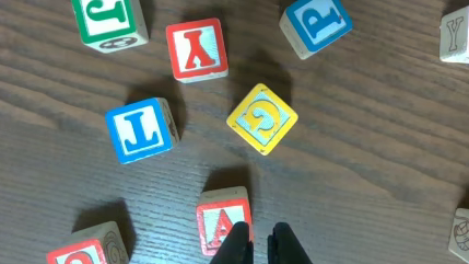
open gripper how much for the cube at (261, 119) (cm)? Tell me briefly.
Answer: 3.1 cm, roughly.
